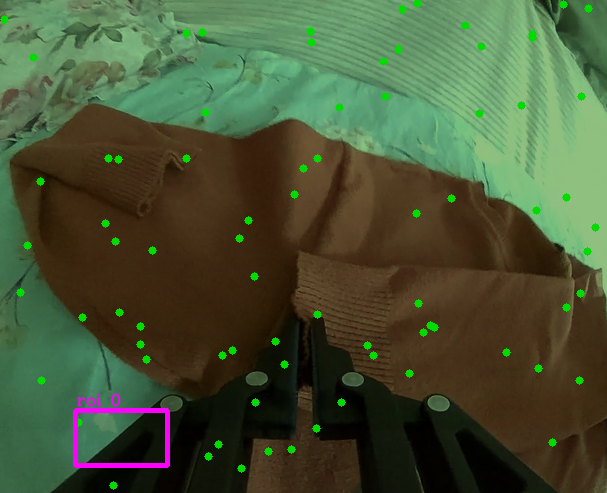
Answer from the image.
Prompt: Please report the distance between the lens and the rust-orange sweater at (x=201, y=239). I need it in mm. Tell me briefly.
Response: I'd estimate 153 millimeters.

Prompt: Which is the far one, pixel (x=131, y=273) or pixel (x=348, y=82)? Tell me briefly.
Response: Pixel (x=348, y=82), I'd say.

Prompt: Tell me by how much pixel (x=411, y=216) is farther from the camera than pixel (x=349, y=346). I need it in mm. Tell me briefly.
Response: The gap is 75 millimeters.

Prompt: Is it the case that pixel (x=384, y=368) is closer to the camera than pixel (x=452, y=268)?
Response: yes

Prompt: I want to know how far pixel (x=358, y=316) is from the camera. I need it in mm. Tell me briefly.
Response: 143 millimeters or so.

